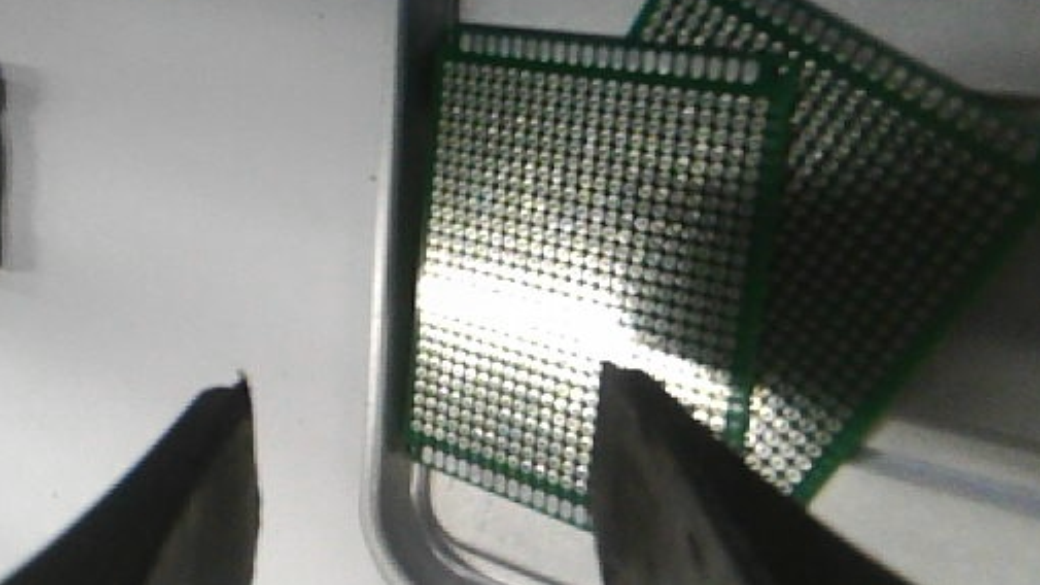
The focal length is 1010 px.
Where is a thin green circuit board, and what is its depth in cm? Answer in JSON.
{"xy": [604, 184], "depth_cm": 16.1}
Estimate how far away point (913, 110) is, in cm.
13.4
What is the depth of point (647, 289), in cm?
15.8
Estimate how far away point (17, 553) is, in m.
0.272
